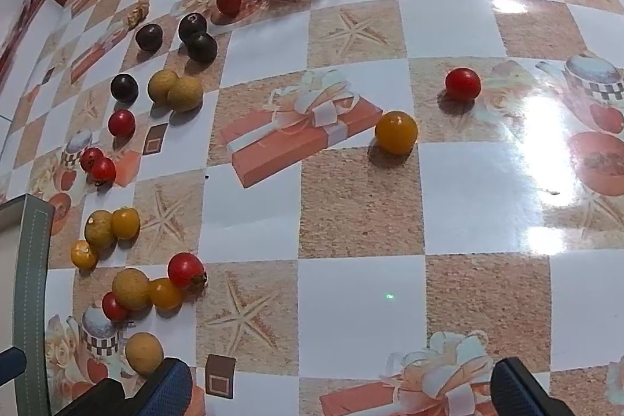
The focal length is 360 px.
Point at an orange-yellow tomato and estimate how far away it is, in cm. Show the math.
Pixel: (395, 132)
Edge pixels: (377, 123), (415, 142)
Apparent size = sqrt((415 - 377)^2 + (142 - 123)^2) = 42 px
True size: about 2.2 cm
Depth = focal length * true size / apparent size = 360 * 2.2 / 42 = 18.9 cm
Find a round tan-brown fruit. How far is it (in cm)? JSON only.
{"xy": [131, 284], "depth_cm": 19.1}
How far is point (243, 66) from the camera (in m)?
0.226
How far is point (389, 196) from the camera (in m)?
0.187
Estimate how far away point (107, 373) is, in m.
0.212
